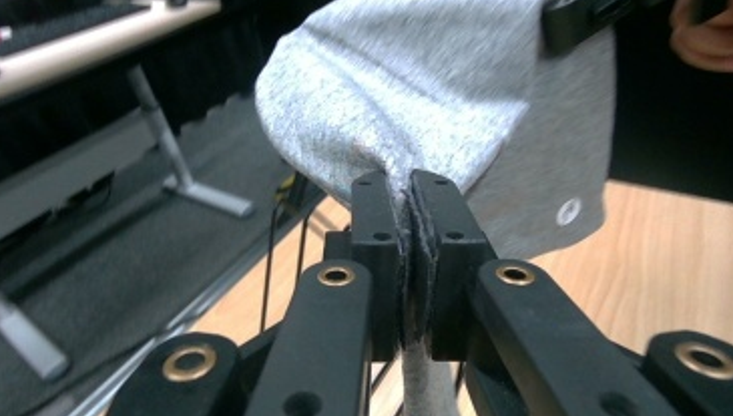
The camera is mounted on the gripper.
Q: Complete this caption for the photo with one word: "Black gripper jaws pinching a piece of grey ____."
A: cloth
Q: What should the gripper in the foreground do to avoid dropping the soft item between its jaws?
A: keep its jaws closed
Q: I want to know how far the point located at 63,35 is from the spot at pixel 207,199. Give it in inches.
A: about 29.1 inches
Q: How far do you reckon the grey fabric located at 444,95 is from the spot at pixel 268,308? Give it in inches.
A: about 13.9 inches
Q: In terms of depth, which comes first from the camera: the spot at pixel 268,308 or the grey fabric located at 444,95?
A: the grey fabric located at 444,95
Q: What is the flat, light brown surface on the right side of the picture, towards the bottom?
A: a wooden tabletop
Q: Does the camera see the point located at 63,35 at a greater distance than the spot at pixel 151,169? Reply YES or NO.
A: NO
